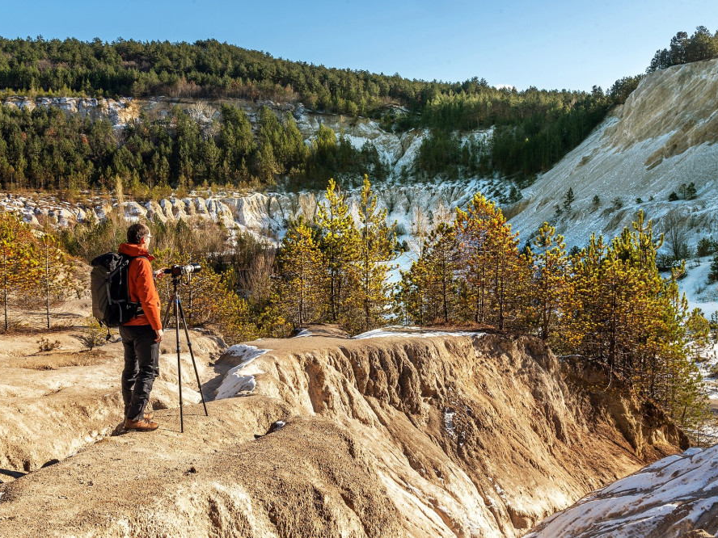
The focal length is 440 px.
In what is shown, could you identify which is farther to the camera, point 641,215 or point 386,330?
point 641,215

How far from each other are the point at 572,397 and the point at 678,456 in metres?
9.64

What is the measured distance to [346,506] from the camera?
17.0 feet

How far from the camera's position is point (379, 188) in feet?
240

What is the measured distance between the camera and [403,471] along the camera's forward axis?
10.3 metres

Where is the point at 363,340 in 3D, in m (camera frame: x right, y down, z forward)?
(0.13, 2.32, 14.31)

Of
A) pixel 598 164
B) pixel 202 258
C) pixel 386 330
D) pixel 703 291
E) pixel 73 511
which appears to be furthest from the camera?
pixel 598 164

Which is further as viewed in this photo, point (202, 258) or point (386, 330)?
point (202, 258)

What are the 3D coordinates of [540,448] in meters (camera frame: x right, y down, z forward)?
(6.05, 6.01, 14.97)

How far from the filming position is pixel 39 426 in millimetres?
6914

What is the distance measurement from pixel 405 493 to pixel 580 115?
72.9m

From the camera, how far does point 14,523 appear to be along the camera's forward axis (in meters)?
3.32

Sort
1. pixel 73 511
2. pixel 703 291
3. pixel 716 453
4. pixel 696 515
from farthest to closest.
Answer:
pixel 703 291 → pixel 716 453 → pixel 696 515 → pixel 73 511

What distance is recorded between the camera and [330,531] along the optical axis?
4.85m

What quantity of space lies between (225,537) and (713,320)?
30.0 m

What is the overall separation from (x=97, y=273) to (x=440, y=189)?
6803 centimetres

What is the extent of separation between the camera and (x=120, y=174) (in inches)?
2450

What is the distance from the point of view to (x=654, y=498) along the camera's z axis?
6.59m

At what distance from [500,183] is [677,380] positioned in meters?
54.7

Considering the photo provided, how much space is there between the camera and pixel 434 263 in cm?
2050

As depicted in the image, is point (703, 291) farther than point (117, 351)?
Yes

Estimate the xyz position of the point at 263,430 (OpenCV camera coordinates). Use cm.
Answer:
(-152, 257, 696)

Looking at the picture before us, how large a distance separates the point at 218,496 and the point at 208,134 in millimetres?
80407
